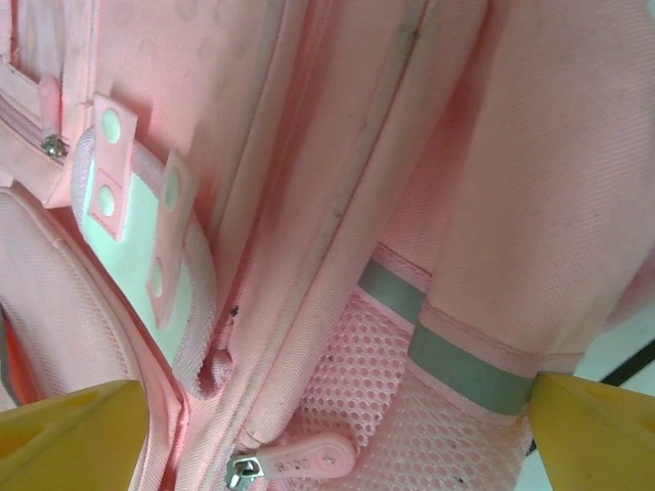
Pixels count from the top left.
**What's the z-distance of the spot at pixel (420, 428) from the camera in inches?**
4.0 in

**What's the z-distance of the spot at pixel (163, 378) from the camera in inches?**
6.1 in

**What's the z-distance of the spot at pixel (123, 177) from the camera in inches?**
6.2 in

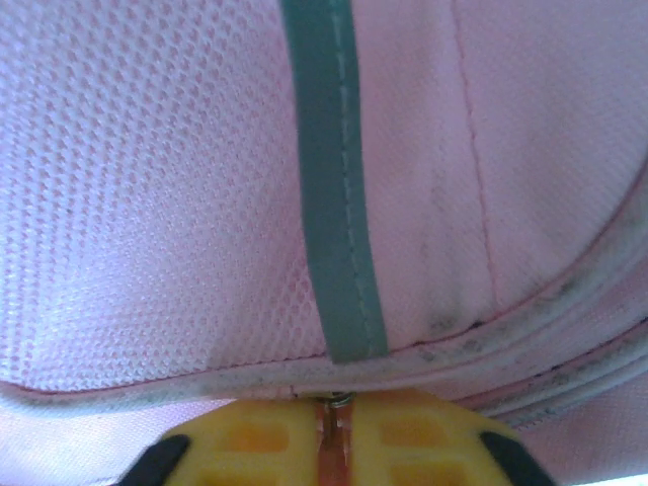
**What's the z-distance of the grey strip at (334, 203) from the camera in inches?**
2.6 in

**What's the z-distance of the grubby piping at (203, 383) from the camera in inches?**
3.0 in

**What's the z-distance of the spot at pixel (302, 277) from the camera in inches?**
2.8 in

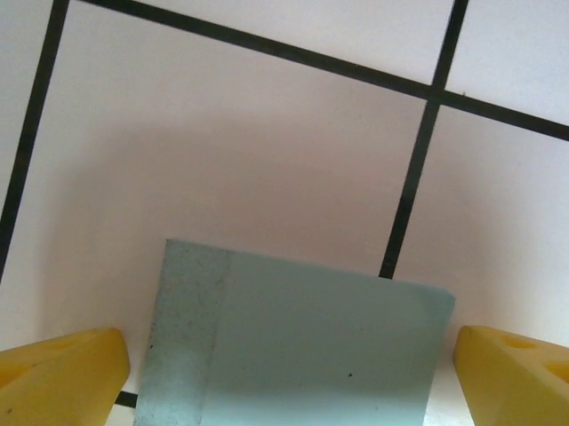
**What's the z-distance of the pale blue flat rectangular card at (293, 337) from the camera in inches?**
3.7 in

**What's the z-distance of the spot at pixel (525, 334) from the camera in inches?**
3.8 in

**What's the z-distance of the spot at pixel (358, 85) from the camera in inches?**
3.6 in

